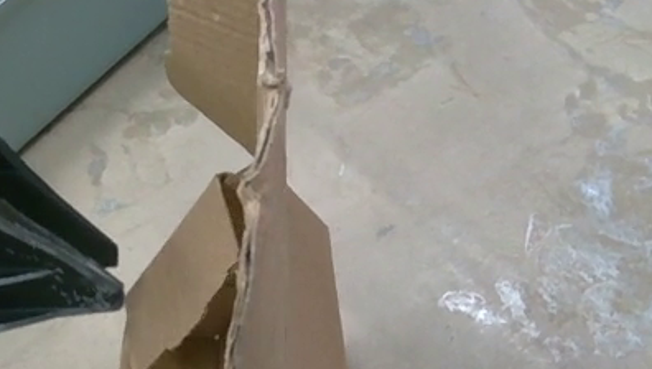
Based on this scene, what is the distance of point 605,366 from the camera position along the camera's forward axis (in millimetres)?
315

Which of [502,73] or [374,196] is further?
[502,73]

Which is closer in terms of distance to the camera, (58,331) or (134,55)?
(58,331)

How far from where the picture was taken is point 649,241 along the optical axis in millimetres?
346

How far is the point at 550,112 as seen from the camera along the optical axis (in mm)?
408

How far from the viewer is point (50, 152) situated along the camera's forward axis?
1.693ft

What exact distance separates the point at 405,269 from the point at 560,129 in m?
0.115

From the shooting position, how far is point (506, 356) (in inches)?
12.98

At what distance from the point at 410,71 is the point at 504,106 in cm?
6.7

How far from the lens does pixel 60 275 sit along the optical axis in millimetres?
290

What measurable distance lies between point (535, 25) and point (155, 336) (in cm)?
29.8

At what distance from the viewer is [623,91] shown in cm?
40.4

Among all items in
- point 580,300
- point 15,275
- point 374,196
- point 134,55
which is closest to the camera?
point 15,275

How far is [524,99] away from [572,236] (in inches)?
3.75

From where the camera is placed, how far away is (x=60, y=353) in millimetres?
403

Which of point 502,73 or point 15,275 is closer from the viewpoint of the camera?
point 15,275

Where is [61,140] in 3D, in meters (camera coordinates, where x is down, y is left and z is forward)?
(-0.031, 0.193, 0.519)

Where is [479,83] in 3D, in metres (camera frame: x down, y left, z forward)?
(-0.058, -0.089, 0.437)

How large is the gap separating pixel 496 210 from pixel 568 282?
0.056 metres

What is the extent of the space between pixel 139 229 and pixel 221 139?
0.080 metres

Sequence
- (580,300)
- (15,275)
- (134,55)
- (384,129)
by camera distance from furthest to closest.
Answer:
1. (134,55)
2. (384,129)
3. (580,300)
4. (15,275)

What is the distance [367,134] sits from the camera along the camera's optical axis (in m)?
0.437

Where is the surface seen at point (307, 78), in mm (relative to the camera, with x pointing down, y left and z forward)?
(-68, 13, 482)
